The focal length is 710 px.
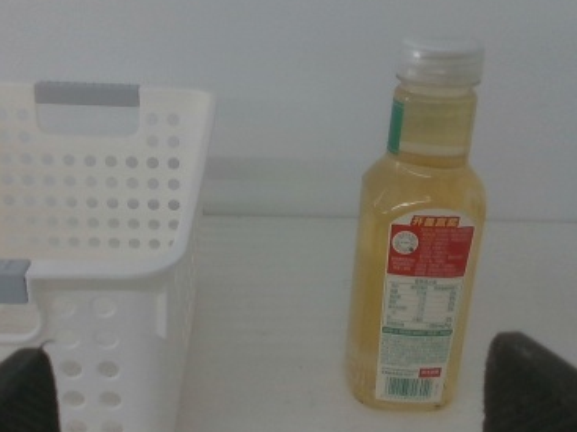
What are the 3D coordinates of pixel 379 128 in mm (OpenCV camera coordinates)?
(78, -76, 615)

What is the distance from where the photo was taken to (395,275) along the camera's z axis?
368 mm

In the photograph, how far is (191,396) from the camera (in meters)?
0.418

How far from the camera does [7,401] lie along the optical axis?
0.093 metres

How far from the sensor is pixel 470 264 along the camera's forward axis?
14.46 inches

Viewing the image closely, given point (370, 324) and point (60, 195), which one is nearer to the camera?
point (370, 324)

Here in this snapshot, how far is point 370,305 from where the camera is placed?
0.384m

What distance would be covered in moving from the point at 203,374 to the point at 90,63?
287mm

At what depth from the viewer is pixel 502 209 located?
2.151 ft

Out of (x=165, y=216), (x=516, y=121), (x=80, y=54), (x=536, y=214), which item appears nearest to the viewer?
(x=165, y=216)

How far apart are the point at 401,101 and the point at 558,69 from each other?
1.000 ft

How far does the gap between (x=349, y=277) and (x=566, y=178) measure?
0.753ft

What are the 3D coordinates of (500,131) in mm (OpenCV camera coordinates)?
(181, -73, 619)

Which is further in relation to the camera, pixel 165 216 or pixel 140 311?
pixel 165 216

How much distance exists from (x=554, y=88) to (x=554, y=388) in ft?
1.816

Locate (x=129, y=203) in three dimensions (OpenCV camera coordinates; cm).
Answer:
(-11.5, -0.9, 51.2)

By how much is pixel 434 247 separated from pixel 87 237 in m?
0.277

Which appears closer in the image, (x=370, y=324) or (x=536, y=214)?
(x=370, y=324)

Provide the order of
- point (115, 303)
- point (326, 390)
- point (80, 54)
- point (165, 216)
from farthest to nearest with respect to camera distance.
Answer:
1. point (80, 54)
2. point (165, 216)
3. point (326, 390)
4. point (115, 303)

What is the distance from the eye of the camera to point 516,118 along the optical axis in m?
0.614

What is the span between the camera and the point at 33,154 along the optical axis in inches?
19.47

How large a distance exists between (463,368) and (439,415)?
0.170ft

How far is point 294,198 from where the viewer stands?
64.6 cm
